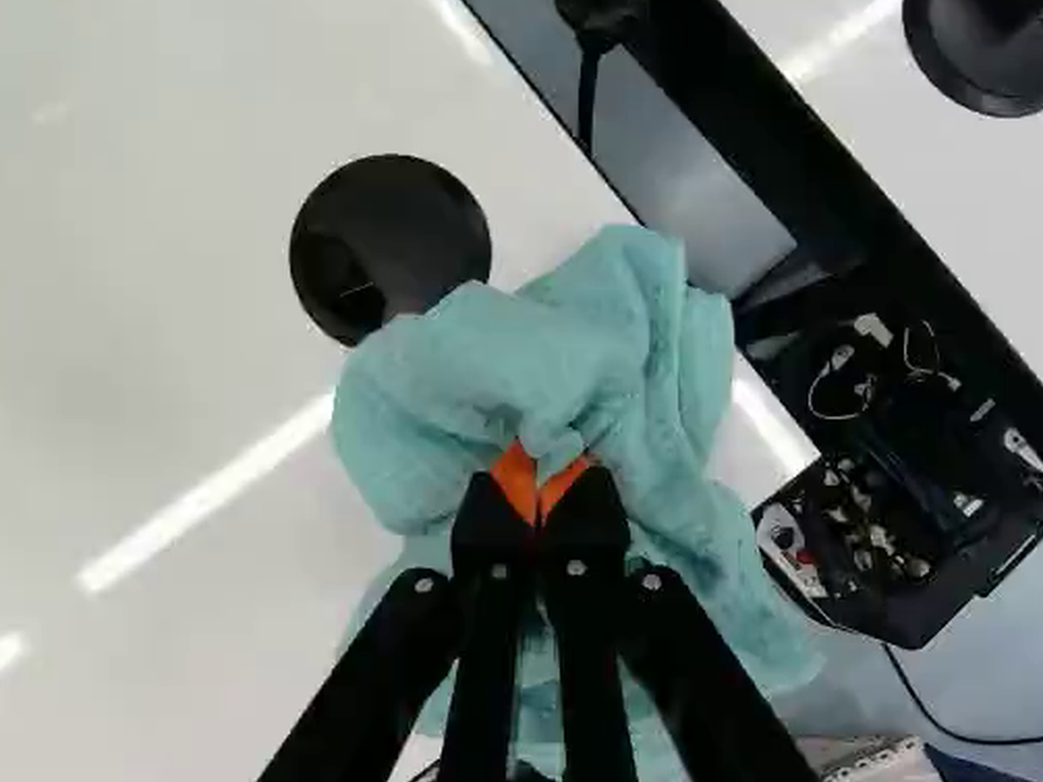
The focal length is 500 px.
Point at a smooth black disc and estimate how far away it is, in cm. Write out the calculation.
Position in the image: (355, 229)
Edge pixels: (295, 281), (472, 195)
Size in the image = √((472 - 295)² + (281 - 195)²) = 197 px
Physical size ≈ 8.7 cm
Distance from the camera = focal length · physical size / size in the image = 500 · 8.7 / 197 = 22.1 cm
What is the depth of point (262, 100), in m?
0.224
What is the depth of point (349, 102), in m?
0.224
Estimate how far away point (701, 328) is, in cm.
18.6
